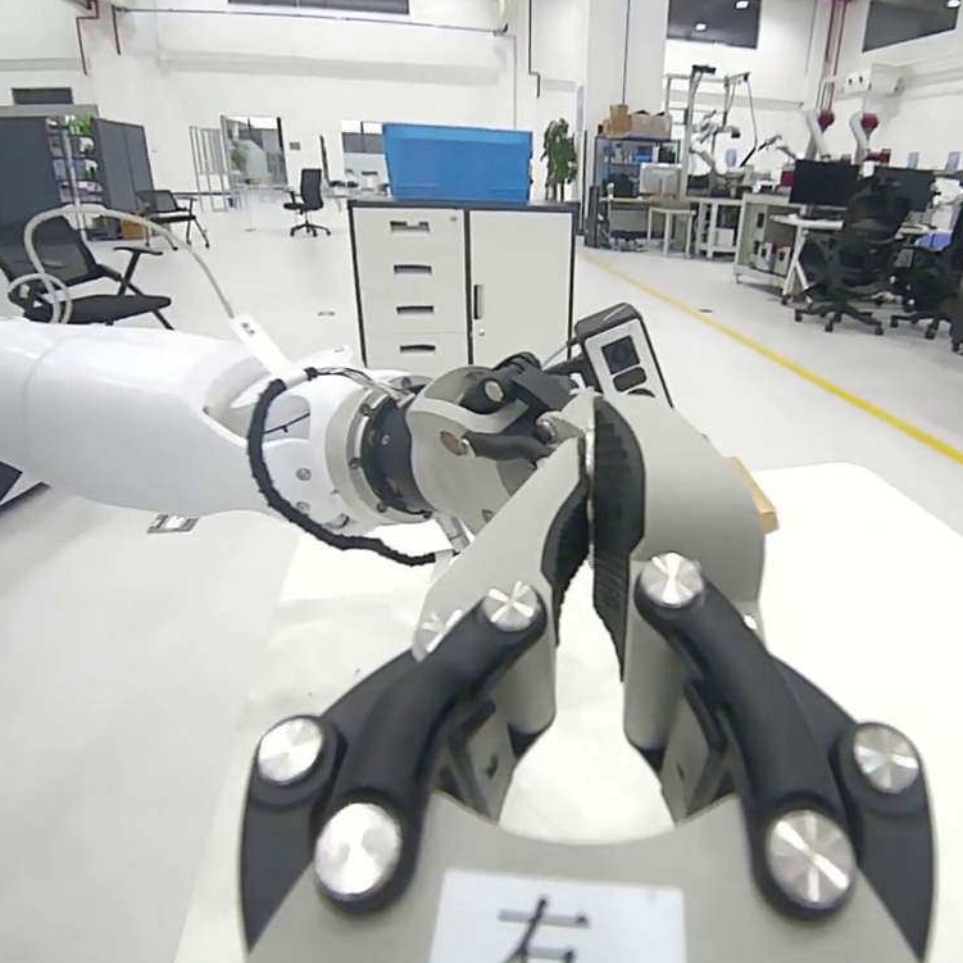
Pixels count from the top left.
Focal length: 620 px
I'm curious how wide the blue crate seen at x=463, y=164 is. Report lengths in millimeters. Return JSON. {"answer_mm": 233}
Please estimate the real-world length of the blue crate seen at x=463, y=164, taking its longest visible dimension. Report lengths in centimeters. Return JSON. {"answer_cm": 46.9}
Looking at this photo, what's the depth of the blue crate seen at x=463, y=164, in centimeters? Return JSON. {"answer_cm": 199.2}
